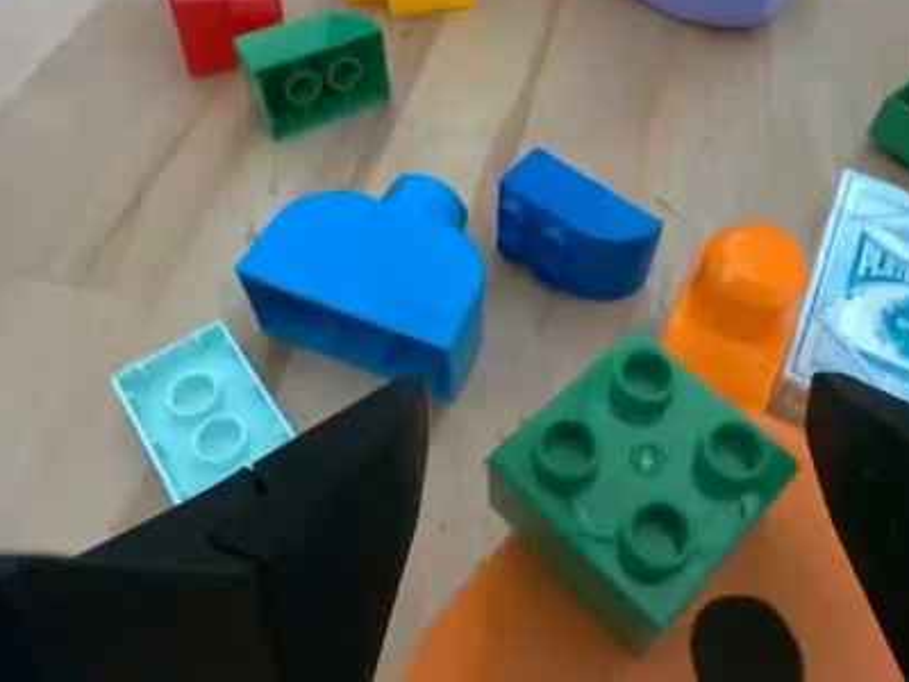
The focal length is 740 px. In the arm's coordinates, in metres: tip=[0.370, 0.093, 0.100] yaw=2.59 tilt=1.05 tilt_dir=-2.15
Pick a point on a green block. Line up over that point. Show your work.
Green block: at (644, 464)
Spot straight below the gripper: (615, 402)
Gap right in the image ≈ 0.003 m
Gap up in the image ≈ -0.010 m
Image right, in the arm's axes = (cos(yaw), sin(yaw)) = (cos(2.59), sin(2.59)) = (-0.852, 0.524)
Image up, in the arm's axes = (-sin(yaw), cos(yaw)) = (-0.524, -0.852)
Move = gap right · image right + gap up · image up = 0.003 · (-0.852, 0.524) + (-0.010) · (-0.524, -0.852) = (0.003, 0.010) m
New position = tip + move = (0.370, 0.093) + (0.003, 0.010) = (0.373, 0.103) m
Length of the move = √(0.003² + 0.010²) = 0.010 m
Lined up to begin with (within 0.02 m)? 0.010 < 0.02, so yes
